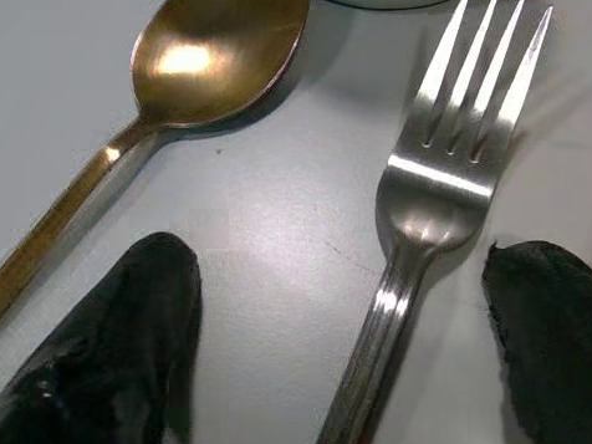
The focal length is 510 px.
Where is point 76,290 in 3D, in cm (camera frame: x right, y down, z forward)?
(-4.5, 1.4, 10.4)

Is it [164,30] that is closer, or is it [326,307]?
[326,307]

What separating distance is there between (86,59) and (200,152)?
46mm

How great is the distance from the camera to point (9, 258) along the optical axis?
4.21 inches

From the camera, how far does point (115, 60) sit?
0.442ft

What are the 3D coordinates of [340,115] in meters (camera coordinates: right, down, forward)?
(0.011, -0.026, 0.123)

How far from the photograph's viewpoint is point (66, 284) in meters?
0.105

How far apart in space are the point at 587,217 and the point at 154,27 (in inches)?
4.46

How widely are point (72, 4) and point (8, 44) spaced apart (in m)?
0.022

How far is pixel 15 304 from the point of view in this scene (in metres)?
0.103

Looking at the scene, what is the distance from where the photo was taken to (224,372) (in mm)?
95

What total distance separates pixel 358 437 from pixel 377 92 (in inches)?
3.16

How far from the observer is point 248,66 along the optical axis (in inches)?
4.96

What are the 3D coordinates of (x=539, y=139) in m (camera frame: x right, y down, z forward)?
(0.057, -0.019, 0.117)

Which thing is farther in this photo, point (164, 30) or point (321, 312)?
point (164, 30)

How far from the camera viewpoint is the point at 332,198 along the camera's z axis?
0.369 ft

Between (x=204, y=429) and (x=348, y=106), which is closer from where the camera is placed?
(x=204, y=429)

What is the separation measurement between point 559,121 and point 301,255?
7.1cm

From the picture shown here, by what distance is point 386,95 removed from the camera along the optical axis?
0.125 m

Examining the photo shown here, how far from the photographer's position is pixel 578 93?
12.4 centimetres

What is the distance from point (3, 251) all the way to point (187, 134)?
0.155 feet
